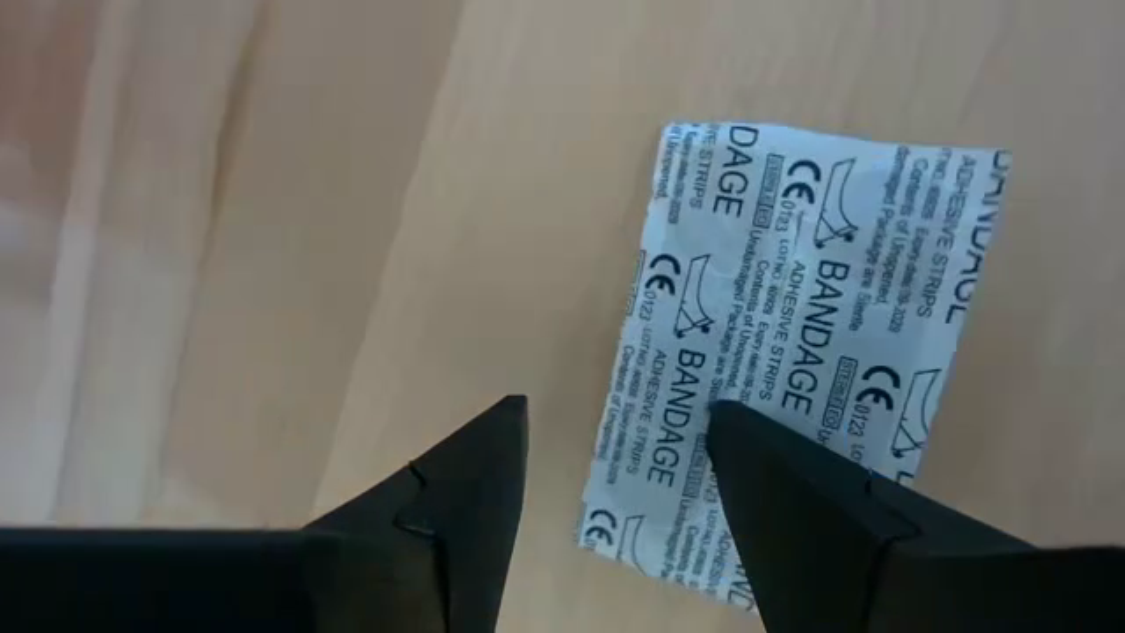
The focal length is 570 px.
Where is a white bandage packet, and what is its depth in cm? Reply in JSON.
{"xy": [800, 359], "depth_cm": 10.1}
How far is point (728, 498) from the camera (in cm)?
9.7
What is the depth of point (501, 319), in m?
0.115
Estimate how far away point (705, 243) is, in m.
0.102
